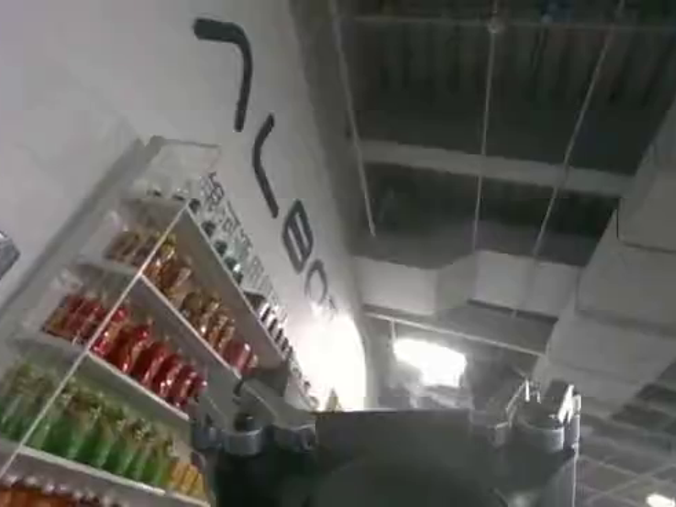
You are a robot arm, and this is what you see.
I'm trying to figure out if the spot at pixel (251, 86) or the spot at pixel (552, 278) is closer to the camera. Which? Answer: spot at pixel (251, 86)
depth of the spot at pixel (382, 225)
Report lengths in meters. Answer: 4.79
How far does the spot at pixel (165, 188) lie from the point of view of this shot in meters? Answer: 2.06
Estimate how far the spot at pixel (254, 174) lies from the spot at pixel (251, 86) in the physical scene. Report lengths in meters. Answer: 0.52
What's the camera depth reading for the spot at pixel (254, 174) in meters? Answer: 2.86
